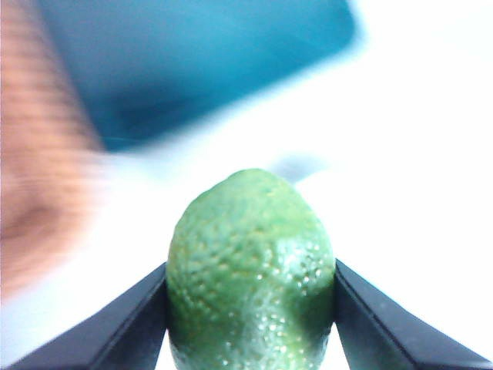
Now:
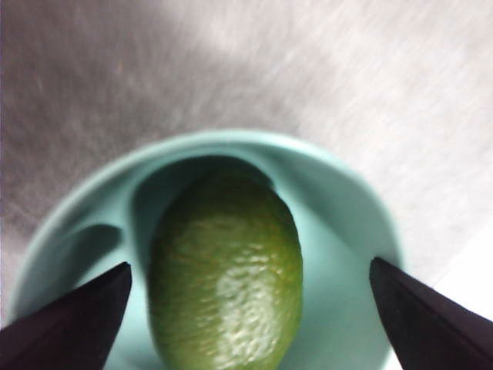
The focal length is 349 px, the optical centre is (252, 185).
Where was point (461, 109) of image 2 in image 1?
[434, 211]
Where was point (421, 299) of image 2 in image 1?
on the gripper
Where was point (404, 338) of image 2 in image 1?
on the gripper
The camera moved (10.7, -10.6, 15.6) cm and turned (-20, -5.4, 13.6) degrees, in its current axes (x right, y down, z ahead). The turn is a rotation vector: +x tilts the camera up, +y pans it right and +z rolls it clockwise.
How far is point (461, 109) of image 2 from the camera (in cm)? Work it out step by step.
Same point in image 1: (434, 211)
Lens distortion: small
Corrected for the turn = (434, 211) rotated by (20, 5.4, -13.6) degrees = (477, 31)
Shift in y = 31 - 109 = -78 px
Pixels from centre = 31 - 185 = -154 px
Depth = (focal length * move down - pixels from centre * move ahead) / shift = (349 * (-10.6) - (-154) * 15.6) / (-78) = (-3699.4 - (-2402.4)) / (-78) = -1297 / (-78) = 16.6 cm
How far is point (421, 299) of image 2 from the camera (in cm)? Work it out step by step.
Same point in image 1: it moves with the camera, so can't triangulate
Estimated depth ~ 9.1 cm
